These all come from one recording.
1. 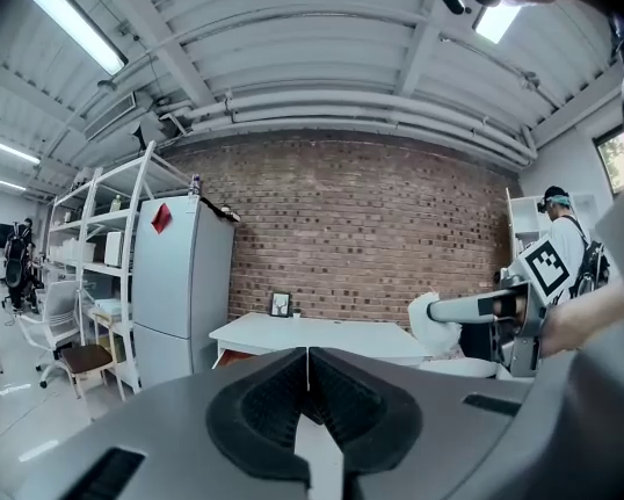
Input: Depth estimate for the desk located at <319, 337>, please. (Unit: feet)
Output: 3.3 ft
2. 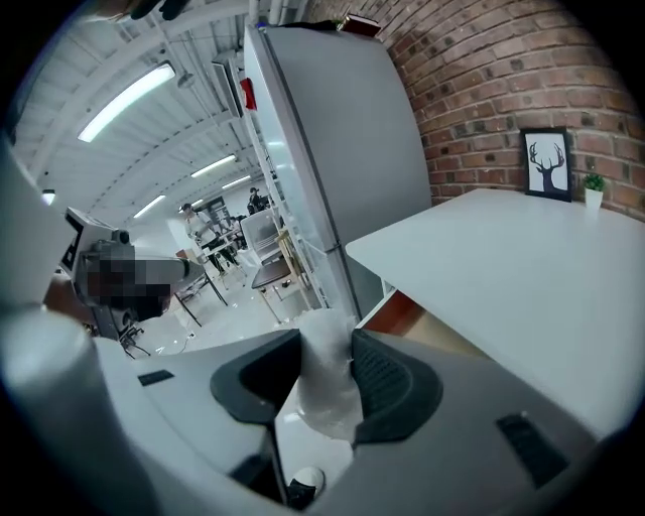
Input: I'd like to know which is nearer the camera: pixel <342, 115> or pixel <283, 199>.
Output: pixel <342, 115>
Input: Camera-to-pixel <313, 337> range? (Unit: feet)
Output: 0.3 ft
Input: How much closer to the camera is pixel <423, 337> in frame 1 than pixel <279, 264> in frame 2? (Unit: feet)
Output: 3.6 ft
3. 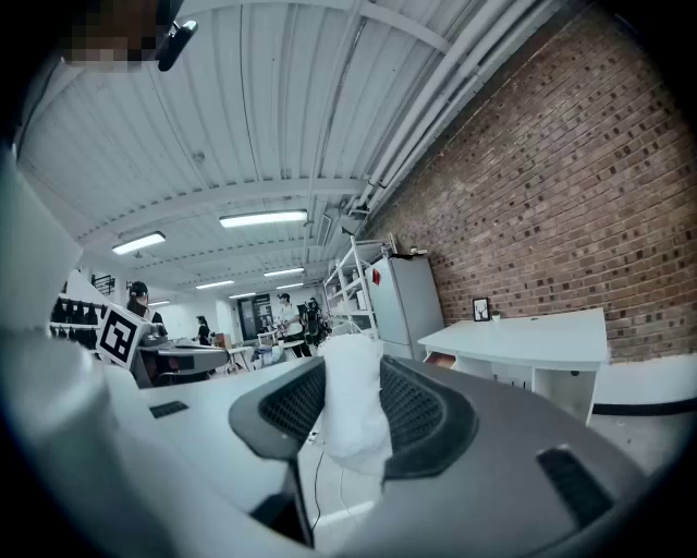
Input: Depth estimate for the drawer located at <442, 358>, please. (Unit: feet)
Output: 3.9 ft
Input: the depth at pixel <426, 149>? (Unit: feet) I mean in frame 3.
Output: 4.8 ft
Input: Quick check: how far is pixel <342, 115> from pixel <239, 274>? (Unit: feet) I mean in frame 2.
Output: 9.9 ft
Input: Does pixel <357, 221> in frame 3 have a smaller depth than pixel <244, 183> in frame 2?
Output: yes
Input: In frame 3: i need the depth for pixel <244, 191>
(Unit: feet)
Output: 5.8 ft
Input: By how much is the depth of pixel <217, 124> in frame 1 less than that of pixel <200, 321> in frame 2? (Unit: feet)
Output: 0.9 ft
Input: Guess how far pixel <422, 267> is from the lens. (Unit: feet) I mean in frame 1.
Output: 4.6 ft
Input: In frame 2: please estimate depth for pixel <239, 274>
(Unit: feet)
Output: 8.9 ft
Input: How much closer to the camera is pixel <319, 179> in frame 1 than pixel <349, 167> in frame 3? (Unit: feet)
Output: 1.6 ft
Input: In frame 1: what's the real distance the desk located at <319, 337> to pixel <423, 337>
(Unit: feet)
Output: 3.0 ft
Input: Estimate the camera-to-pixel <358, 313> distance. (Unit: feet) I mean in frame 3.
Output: 7.5 ft
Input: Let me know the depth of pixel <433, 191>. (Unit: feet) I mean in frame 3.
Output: 5.1 ft
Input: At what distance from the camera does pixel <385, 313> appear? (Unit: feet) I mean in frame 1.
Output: 4.5 ft
